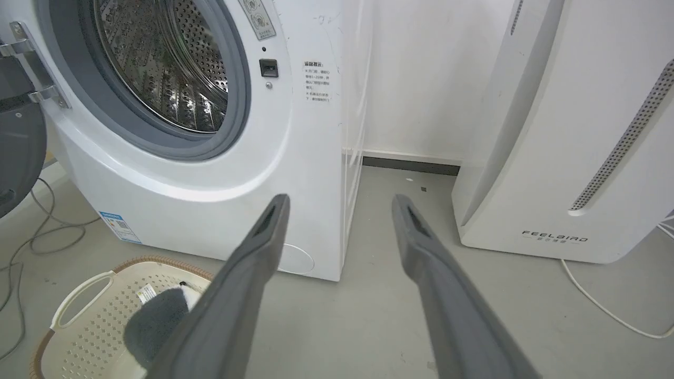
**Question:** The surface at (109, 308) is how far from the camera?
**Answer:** 18.7 inches

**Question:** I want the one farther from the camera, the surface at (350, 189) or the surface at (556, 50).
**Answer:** The surface at (350, 189)

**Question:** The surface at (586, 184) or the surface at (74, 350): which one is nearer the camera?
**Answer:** The surface at (74, 350)

